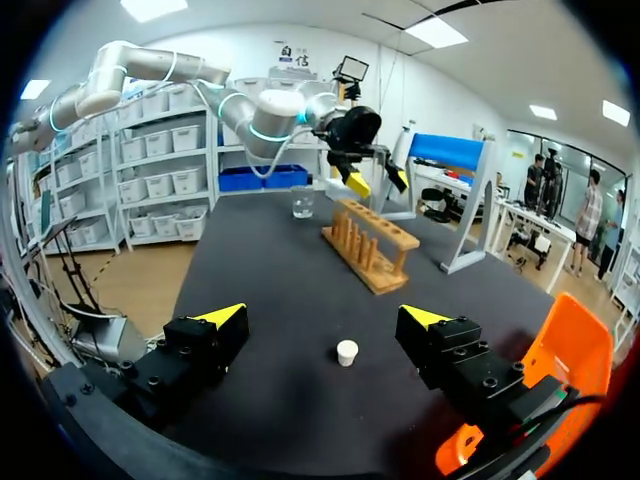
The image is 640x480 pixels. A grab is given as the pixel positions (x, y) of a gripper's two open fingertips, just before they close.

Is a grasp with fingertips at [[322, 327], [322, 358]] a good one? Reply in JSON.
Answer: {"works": false, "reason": "misses"}

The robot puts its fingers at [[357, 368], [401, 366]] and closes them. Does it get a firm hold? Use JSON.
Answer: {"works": false, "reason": "finger_hits_object"}

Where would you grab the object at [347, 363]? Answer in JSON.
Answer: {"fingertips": [[326, 358], [364, 358]]}

